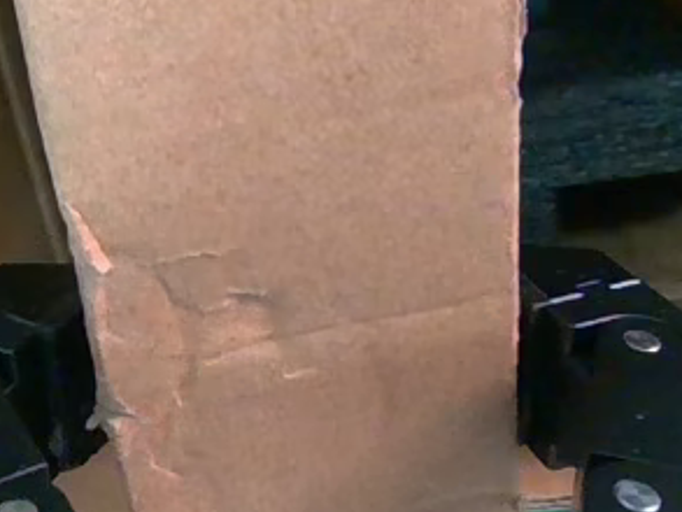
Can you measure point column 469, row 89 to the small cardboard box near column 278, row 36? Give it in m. 0.023
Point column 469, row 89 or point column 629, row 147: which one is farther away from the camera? point column 629, row 147
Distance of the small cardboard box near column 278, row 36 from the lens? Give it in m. 0.111
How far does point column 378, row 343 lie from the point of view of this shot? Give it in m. 0.129
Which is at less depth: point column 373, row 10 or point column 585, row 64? point column 373, row 10
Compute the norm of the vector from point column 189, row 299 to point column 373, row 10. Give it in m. 0.041
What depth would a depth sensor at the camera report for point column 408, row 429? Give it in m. 0.135
